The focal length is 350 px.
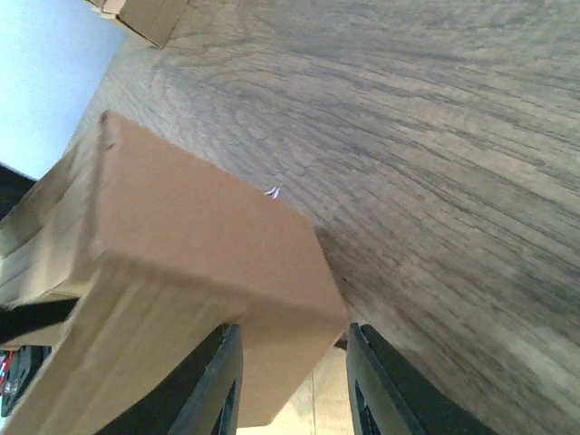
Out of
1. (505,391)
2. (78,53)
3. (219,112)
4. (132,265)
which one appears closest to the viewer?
(132,265)

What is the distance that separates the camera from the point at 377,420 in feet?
0.24

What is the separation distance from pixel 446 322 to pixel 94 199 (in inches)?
4.26

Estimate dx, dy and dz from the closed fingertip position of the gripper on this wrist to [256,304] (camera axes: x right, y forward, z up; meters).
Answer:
(-0.010, 0.003, 0.010)

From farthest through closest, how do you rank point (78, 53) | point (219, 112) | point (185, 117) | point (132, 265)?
point (78, 53)
point (185, 117)
point (219, 112)
point (132, 265)

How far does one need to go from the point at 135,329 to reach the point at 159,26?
39.4cm

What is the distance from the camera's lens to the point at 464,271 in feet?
0.38

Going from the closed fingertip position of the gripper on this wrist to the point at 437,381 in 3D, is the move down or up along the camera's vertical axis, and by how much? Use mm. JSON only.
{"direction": "down", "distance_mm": 17}

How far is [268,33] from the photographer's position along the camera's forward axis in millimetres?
247

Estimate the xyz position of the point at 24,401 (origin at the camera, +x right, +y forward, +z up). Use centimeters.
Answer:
(-5.9, 7.8, -4.1)

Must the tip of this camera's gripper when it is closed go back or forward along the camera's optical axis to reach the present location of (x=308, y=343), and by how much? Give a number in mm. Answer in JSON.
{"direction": "forward", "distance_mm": 26}

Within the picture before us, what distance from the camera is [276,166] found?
0.20 metres

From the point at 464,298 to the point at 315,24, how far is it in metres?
0.18

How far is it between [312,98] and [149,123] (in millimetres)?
219

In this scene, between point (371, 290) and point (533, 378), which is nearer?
point (533, 378)

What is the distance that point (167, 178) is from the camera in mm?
101

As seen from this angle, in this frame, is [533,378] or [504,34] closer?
[533,378]

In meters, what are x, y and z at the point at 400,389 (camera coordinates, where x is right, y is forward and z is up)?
(0.019, 0.061, -0.030)

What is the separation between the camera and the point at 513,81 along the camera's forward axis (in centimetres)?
12.3

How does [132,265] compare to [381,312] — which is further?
[381,312]

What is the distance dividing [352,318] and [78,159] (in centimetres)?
11.0

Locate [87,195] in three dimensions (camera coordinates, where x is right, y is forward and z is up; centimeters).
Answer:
(-4.8, 8.5, 0.5)

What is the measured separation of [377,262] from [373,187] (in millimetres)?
32

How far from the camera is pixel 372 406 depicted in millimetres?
75

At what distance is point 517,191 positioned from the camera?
11.2 cm

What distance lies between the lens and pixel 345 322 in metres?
0.13

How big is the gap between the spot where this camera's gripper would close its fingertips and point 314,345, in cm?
3.1
